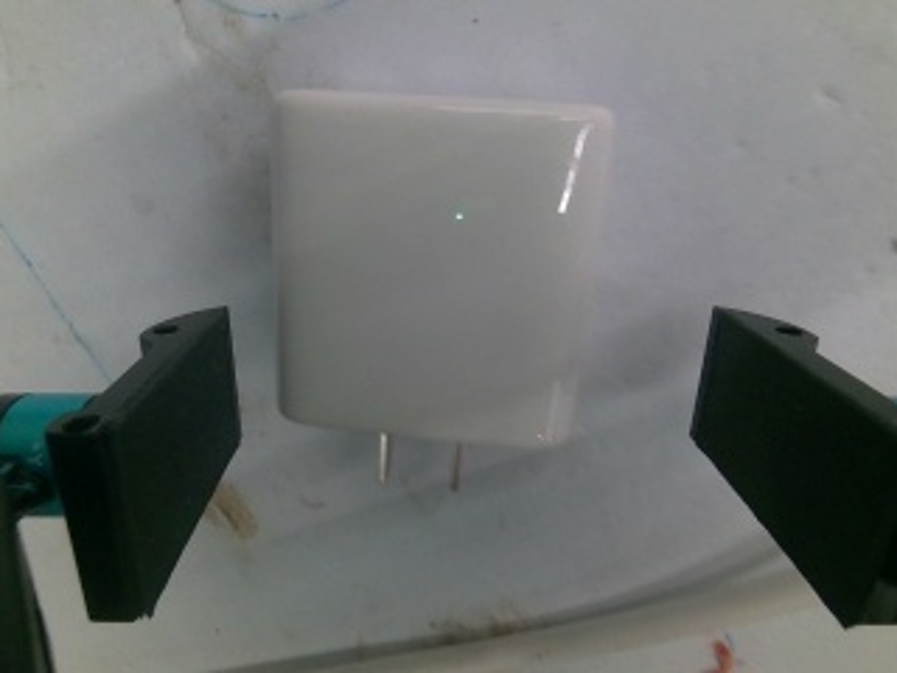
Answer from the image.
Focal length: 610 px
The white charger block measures 4.9 cm across.
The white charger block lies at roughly 9.0 cm from the camera.
